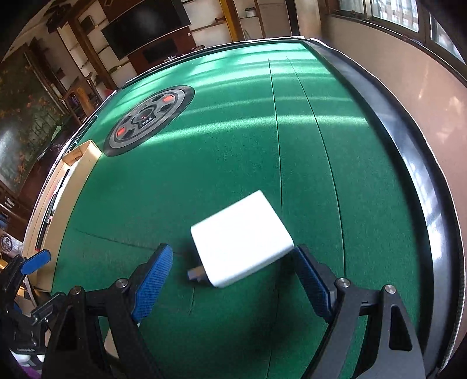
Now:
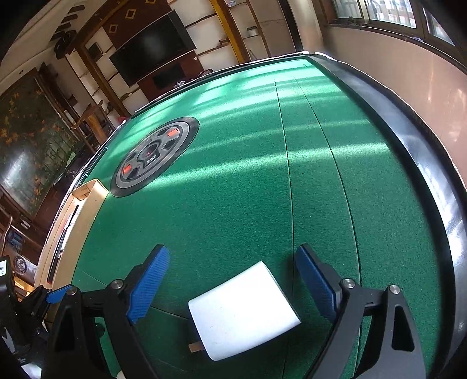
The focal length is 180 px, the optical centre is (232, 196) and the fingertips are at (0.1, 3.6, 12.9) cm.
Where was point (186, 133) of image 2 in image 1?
[181, 99]
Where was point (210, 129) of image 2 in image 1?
[205, 95]
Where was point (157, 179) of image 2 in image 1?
[153, 137]
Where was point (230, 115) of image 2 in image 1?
[224, 85]
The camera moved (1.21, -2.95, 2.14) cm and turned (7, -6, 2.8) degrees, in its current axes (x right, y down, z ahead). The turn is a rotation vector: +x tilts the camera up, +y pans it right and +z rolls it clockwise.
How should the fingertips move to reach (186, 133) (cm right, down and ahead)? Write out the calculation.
Match in image 1: (181, 99)
Lens distortion: too large to triangulate
Depth by eye ≈ 31.1 cm
Right of the camera ≈ -8.7 cm
Down from the camera ≈ -11.7 cm
Offset = (right, down, depth) − fingertips = (-8.7, -11.7, 31.1) − (0.1, 3.6, 12.9) = (-8.8, -15.3, 18.2) cm
Would closing now pinch that exact spot? no
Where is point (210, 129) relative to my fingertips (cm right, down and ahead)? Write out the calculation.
Match in image 1: (205, 95)
Lens distortion: too large to triangulate
Depth by eye ≈ 28.5 cm
Right of the camera ≈ -3.9 cm
Down from the camera ≈ -11.4 cm
Offset = (right, down, depth) − fingertips = (-3.9, -11.4, 28.5) − (0.1, 3.6, 12.9) = (-4.0, -15.0, 15.6) cm
Would closing now pinch that exact spot? no
